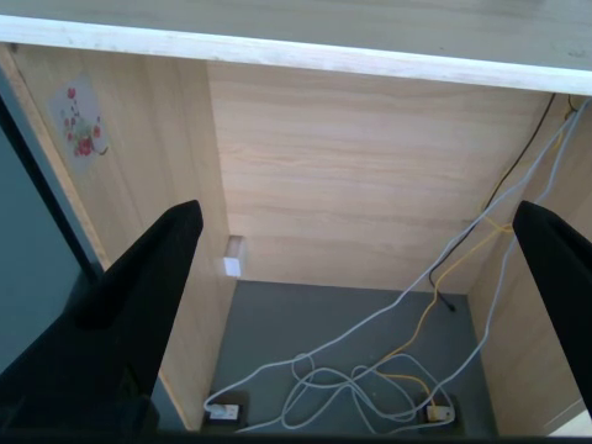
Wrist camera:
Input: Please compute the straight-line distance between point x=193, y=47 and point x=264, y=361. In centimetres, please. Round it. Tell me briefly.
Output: The real-world distance between point x=193, y=47 and point x=264, y=361 is approximately 108 centimetres.
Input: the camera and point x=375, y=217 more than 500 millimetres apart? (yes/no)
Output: yes
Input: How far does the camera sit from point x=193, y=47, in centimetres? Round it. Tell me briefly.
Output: Point x=193, y=47 is at a depth of 22 centimetres.
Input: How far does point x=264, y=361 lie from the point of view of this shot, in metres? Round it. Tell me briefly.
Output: From where the picture was taken, point x=264, y=361 is about 1.18 metres away.
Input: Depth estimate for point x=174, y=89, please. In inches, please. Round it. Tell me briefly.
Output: The z-distance from the camera to point x=174, y=89 is 27 inches.
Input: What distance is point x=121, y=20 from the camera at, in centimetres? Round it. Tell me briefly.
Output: The estimated depth of point x=121, y=20 from the camera is 22 centimetres.
